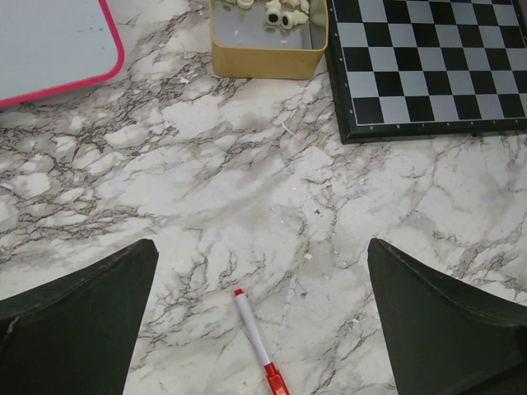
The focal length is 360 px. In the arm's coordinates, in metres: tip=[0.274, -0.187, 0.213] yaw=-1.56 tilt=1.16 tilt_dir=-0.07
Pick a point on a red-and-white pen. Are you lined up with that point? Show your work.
Red-and-white pen: pixel (273, 376)
Going straight down, the gripper lands at: (231, 279)
Error right in the picture ≈ 0.039 m
Error up in the picture ≈ -0.085 m
Picture right, in the arm's axes = (cos(yaw), sin(yaw)) = (cos(-1.56), sin(-1.56)) = (0.011, -1.000)
Picture up, in the arm's axes = (-sin(yaw), cos(yaw)) = (1.000, 0.011)
Move = error right × picture right + error up × picture up = 0.039 × (0.011, -1.000) + (-0.085) × (1.000, 0.011) = (-0.085, -0.040) m
Goal = tip + move = (0.274, -0.187) + (-0.085, -0.040) = (0.189, -0.227) m
Length of the move = √((-0.085)² + (-0.040)²) = 0.094 m
Lined up (within 0.02 m)? 0.094 ≥ 0.02, so no
